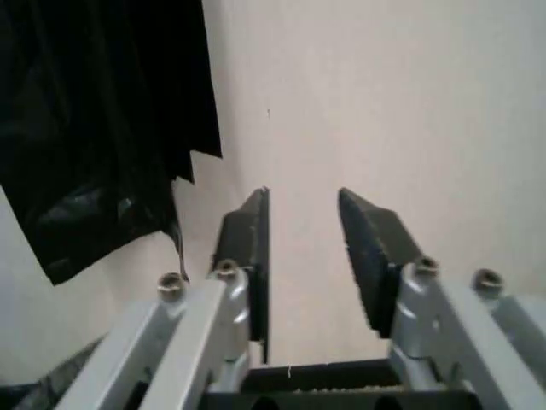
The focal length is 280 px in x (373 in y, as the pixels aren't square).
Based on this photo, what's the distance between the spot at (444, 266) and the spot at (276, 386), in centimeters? 36.6 cm
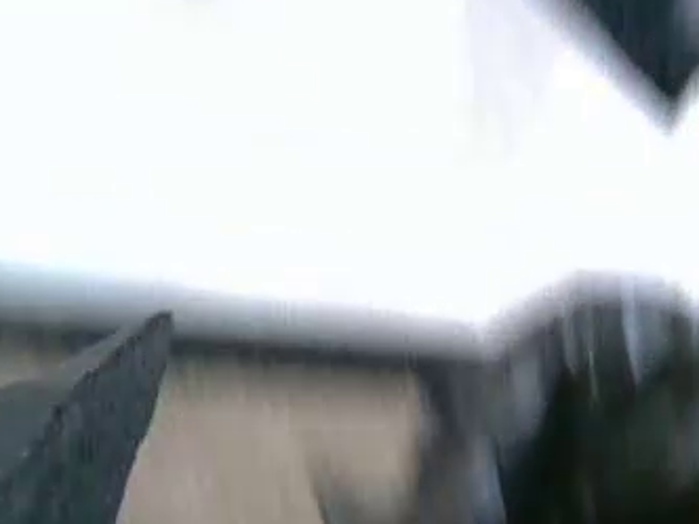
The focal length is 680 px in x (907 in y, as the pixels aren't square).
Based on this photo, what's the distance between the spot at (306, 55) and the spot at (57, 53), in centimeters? 12.4 cm
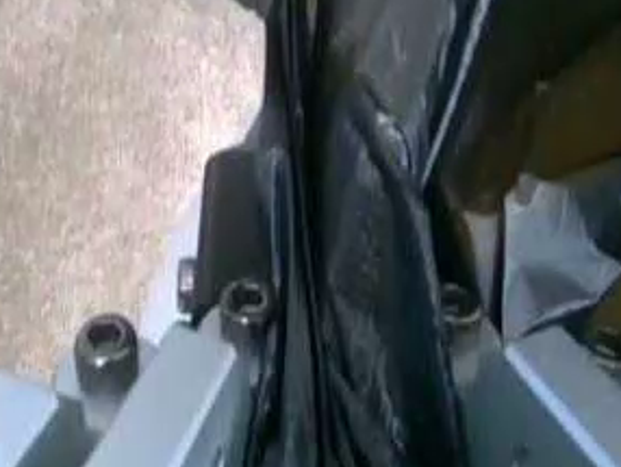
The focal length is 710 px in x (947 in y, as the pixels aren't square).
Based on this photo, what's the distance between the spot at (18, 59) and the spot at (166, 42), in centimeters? 15.3 cm
